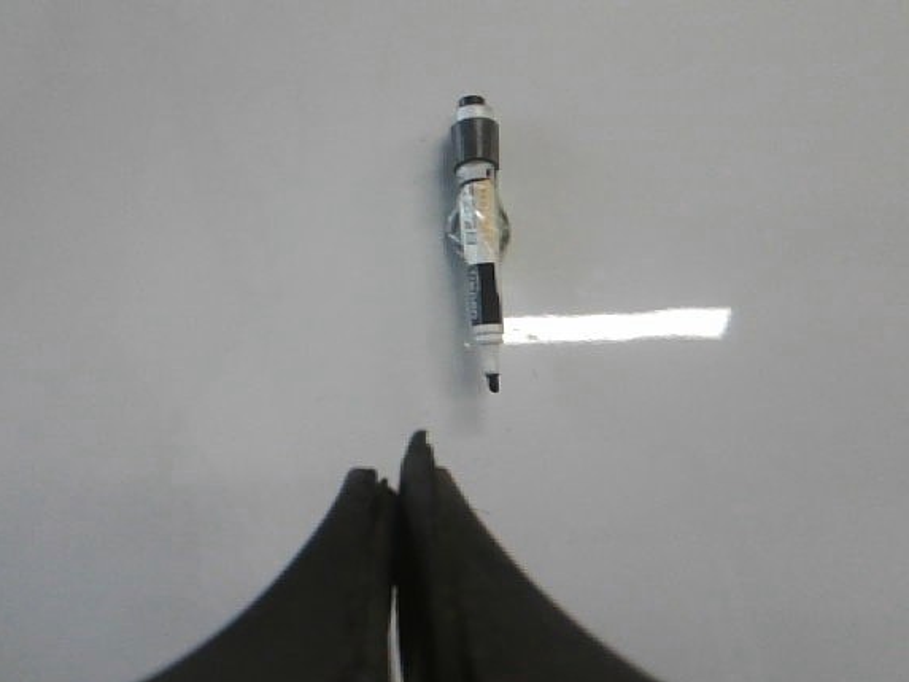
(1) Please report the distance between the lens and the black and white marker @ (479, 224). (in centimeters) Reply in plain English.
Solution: Approximately 35.8 centimetres.
